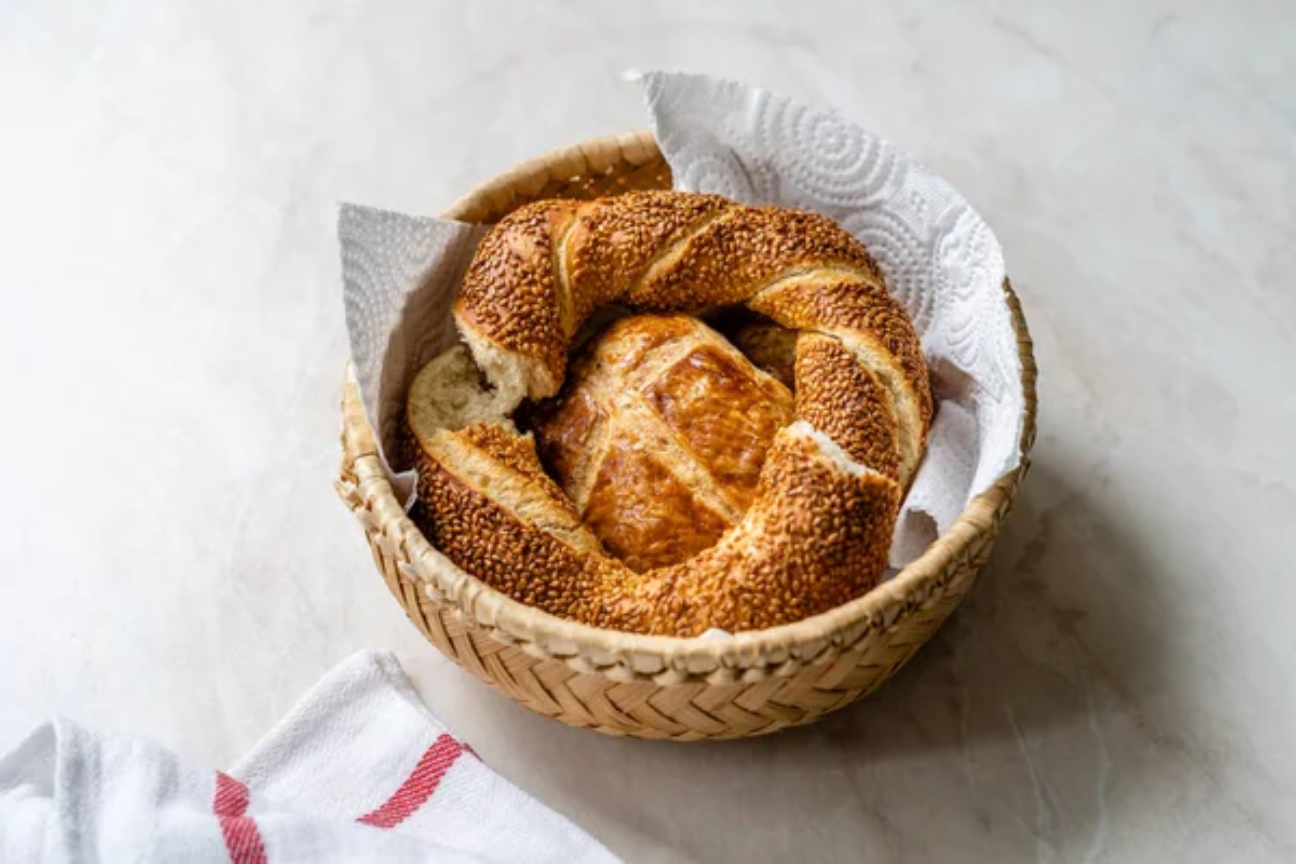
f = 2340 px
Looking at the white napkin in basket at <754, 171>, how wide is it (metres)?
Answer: It measures about 0.228 m.
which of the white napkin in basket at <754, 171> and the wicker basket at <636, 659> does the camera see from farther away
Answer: The white napkin in basket is the more distant one.
